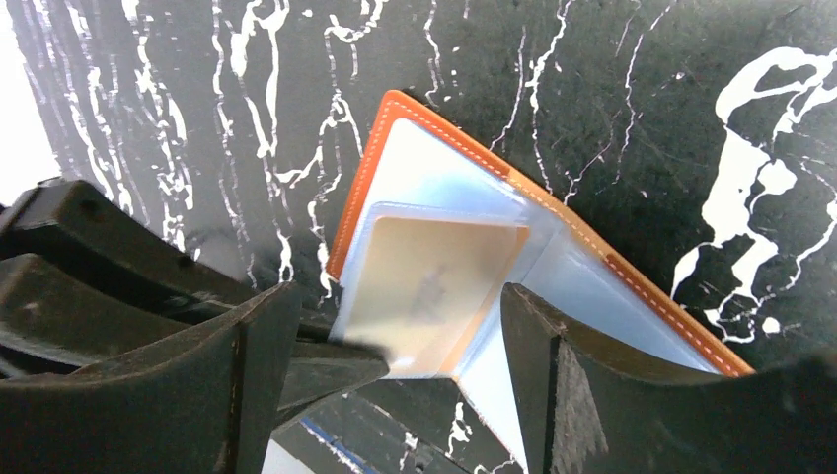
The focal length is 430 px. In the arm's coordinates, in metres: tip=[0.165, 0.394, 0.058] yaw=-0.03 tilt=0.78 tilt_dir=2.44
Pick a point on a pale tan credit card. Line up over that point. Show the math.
Pale tan credit card: at (437, 262)
Spot straight below the gripper: (396, 292)
Gap right in the image: about 0.011 m
Gap up in the image: about 0.011 m
Image right, in the arm's axes = (cos(yaw), sin(yaw)) = (cos(-0.03), sin(-0.03)) = (1.000, -0.030)
Image up, in the arm's axes = (-sin(yaw), cos(yaw)) = (0.030, 1.000)
Move = gap right * image right + gap up * image up = 0.011 * (1.000, -0.030) + 0.011 * (0.030, 1.000) = (0.011, 0.011) m
Goal = tip + move = (0.165, 0.394) + (0.011, 0.011) = (0.176, 0.405) m
Distance to move = sqrt(0.011^2 + 0.011^2) = 0.016 m
Lined up to begin with (within 0.02 m)? 0.016 < 0.02, so yes
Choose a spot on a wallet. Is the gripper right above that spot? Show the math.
Wallet: at (454, 229)
Spot straight below the gripper: (396, 292)
Gap right in the image: about 0.015 m
Gap up in the image: about 0.023 m
Image right, in the arm's axes = (cos(yaw), sin(yaw)) = (cos(-0.03), sin(-0.03)) = (1.000, -0.030)
Image up, in the arm's axes = (-sin(yaw), cos(yaw)) = (0.030, 1.000)
Move = gap right * image right + gap up * image up = 0.015 * (1.000, -0.030) + 0.023 * (0.030, 1.000) = (0.016, 0.023) m
Goal = tip + move = (0.165, 0.394) + (0.016, 0.023) = (0.181, 0.417) m
Distance to move = sqrt(0.016^2 + 0.023^2) = 0.028 m
Lined up (within 0.02 m)? 0.028 >= 0.02, so no
